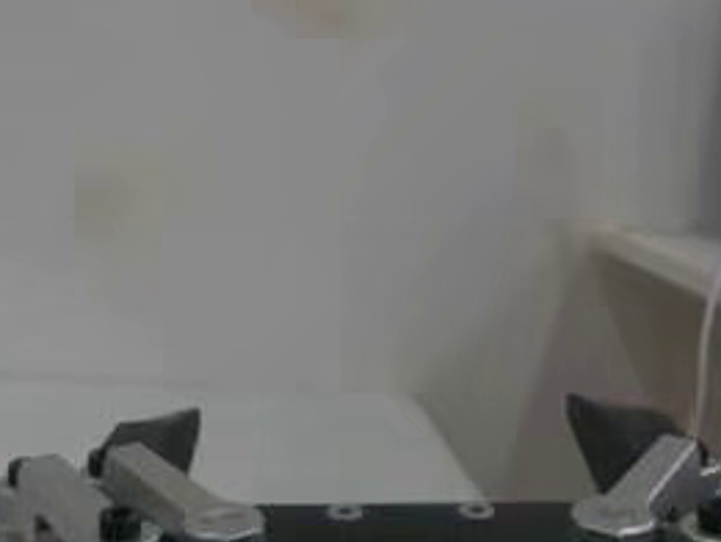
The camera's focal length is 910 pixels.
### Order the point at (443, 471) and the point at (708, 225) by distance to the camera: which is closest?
point at (443, 471)

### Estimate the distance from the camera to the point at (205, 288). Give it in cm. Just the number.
72.5

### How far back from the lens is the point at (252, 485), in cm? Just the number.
57.1

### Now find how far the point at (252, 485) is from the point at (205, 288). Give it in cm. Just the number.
20.1

